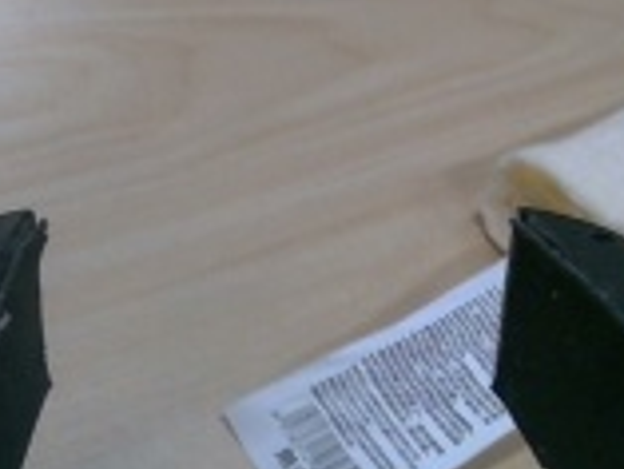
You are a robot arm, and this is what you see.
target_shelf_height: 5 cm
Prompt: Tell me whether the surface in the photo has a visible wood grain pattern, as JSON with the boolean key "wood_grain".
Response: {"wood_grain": true}

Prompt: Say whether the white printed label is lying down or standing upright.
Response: The label is lying down on the surface.

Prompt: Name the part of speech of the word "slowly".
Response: An adverb

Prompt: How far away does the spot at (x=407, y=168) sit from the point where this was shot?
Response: 220 mm

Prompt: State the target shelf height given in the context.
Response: The target shelf height is 5 cm.

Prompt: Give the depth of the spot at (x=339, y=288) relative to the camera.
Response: 187 mm

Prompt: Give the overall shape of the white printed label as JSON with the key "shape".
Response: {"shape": "rectangular"}

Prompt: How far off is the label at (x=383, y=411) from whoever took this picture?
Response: 172 mm

